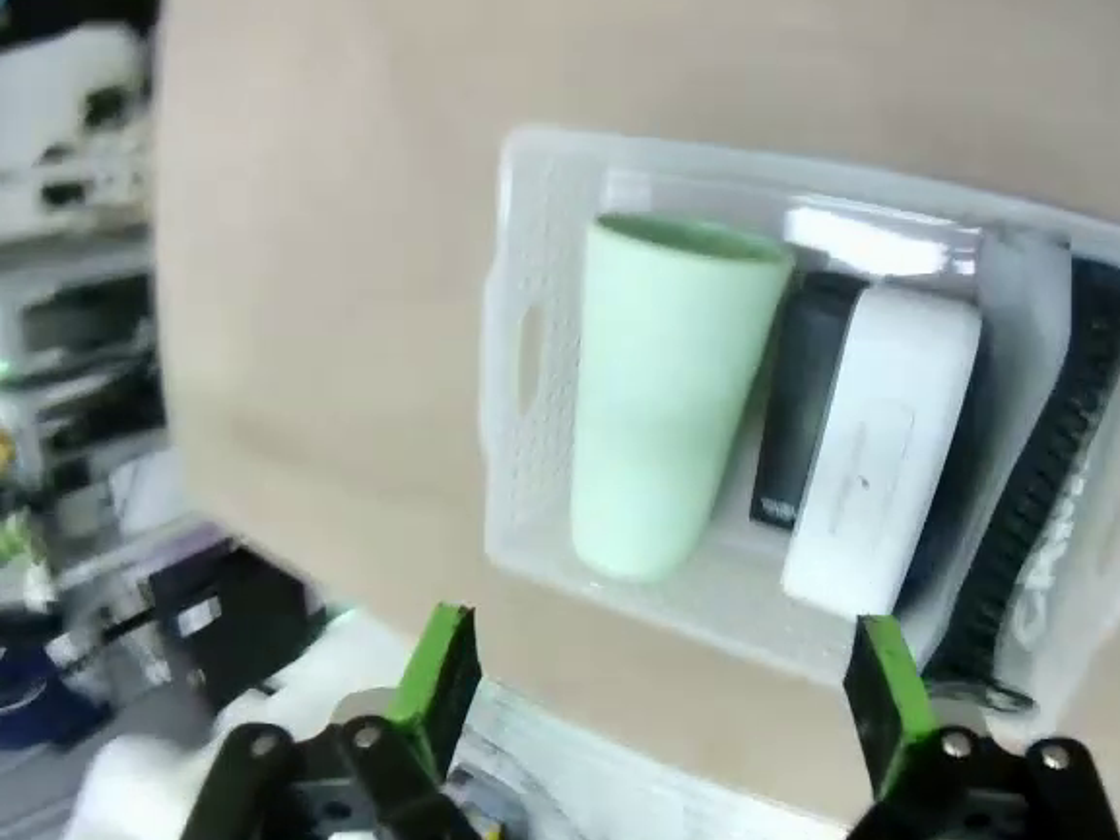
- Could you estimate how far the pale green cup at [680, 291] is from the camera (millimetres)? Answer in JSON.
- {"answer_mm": 261}
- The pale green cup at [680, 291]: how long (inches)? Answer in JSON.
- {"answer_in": 6.5}
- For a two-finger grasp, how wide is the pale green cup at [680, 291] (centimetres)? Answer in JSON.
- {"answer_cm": 7.1}
